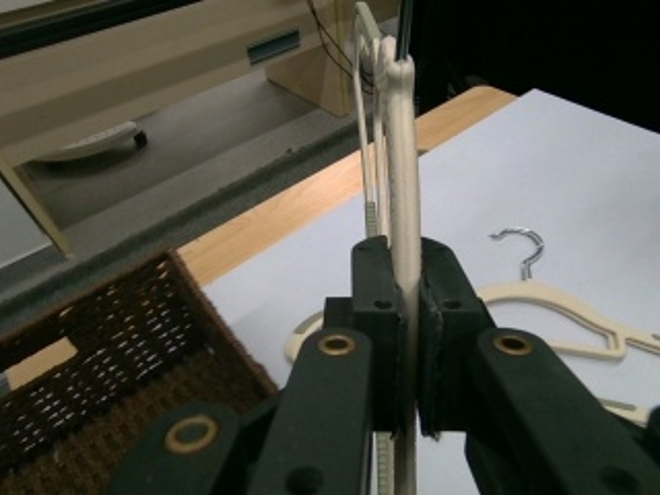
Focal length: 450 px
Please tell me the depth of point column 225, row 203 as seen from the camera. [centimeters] The estimated depth of point column 225, row 203 from the camera is 155.5 centimeters.
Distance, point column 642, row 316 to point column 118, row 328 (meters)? A straight line from point column 642, row 316 to point column 118, row 328 would be 0.456 meters long.
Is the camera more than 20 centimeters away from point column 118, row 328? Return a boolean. true
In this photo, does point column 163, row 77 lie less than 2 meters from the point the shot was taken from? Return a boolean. true
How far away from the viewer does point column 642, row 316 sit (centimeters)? From where the picture was taken, point column 642, row 316 is about 39.7 centimeters away.
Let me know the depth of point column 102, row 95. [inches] Point column 102, row 95 lies at roughly 51.3 inches from the camera.
